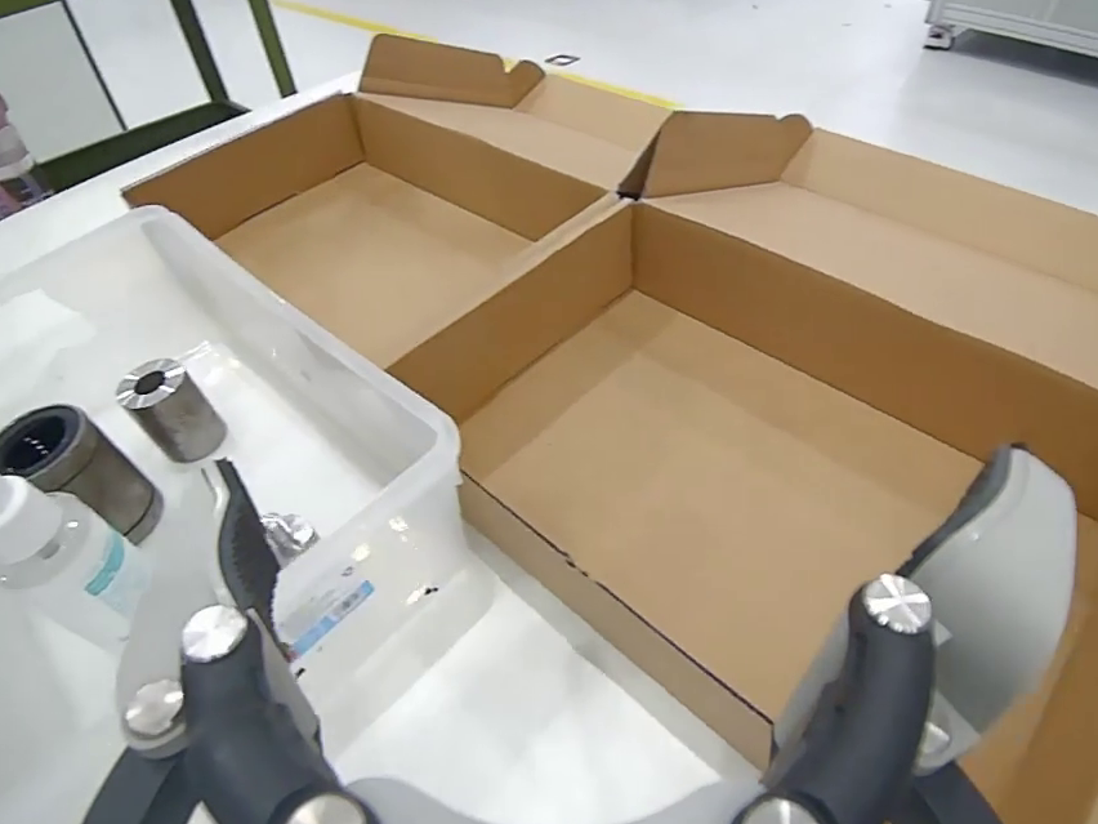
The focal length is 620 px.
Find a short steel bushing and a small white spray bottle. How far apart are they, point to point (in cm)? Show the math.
Short steel bushing: pixel (170, 412), depth ≈ 33.6 cm
Small white spray bottle: pixel (21, 540), depth ≈ 21.1 cm
Gap in the image plane ≈ 5.5 cm
Depth gap = 33.6 − 21.1 = 12.5 cm
Total distance = √(gap in the image plane² + depth gap²) = √(5.5² + 12.5²) = 13.7 cm
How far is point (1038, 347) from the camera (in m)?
0.294
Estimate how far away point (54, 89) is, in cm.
157.3
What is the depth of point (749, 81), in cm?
209.7
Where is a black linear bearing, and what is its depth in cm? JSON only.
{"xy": [67, 468], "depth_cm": 28.4}
